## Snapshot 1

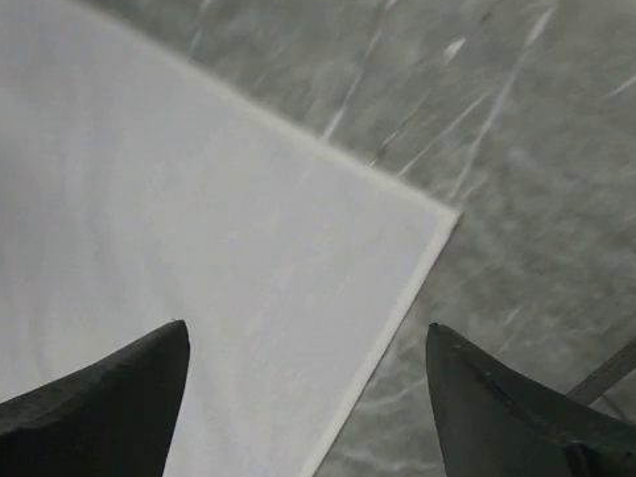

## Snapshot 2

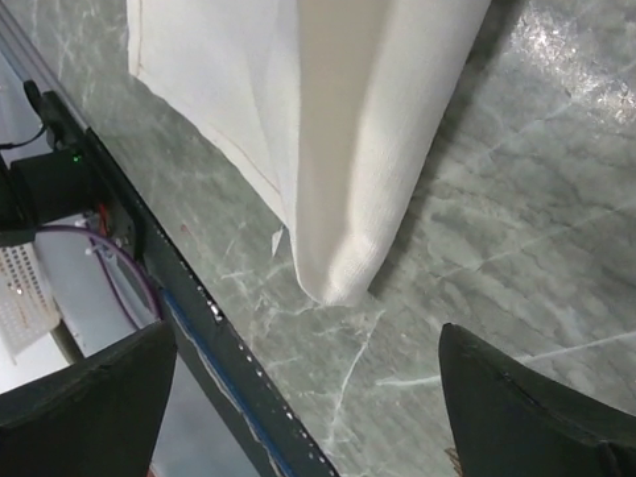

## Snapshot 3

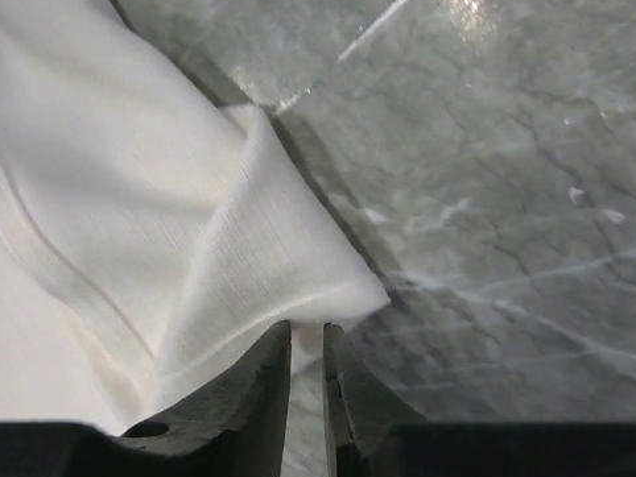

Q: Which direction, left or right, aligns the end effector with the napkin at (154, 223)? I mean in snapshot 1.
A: left
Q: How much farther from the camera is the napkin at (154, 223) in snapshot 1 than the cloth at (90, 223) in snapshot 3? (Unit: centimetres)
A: 22.2 centimetres
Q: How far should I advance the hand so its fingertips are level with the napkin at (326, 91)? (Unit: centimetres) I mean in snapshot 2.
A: about 9.7 centimetres
